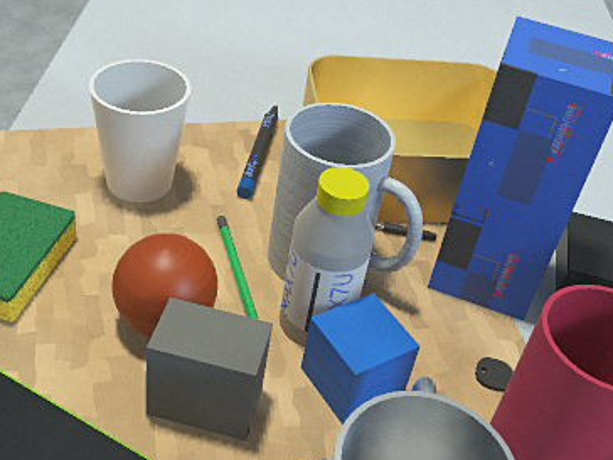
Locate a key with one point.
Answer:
(494, 373)

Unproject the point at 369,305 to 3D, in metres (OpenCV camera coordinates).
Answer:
(0.039, 0.047, 0.518)

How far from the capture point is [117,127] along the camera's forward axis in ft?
1.89

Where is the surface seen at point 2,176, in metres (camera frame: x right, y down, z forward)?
(-0.235, -0.042, 0.635)

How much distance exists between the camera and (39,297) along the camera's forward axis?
0.55 metres

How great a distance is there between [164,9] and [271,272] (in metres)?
0.40

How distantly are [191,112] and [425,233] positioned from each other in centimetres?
24.1

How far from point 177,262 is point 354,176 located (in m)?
0.12

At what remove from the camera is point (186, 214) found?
630mm

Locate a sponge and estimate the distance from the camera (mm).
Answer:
[4,256], 538 mm

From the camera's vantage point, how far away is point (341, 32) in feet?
2.89

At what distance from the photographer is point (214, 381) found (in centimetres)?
46.1

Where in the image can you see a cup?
[138,135]

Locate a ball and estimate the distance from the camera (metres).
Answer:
(162,278), 0.495 metres

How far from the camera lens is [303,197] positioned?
537mm

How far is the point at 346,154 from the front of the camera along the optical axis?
1.935 ft

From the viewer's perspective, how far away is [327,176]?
19.29 inches
